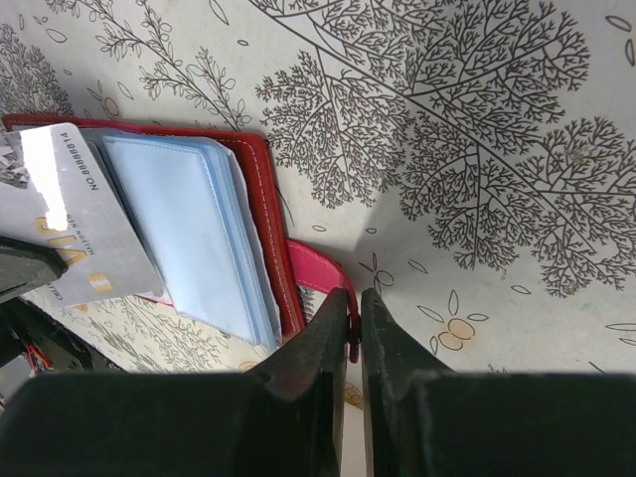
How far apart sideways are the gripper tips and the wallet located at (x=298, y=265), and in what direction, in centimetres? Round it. left: 2 cm
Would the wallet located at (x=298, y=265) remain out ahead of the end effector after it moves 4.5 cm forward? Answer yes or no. no
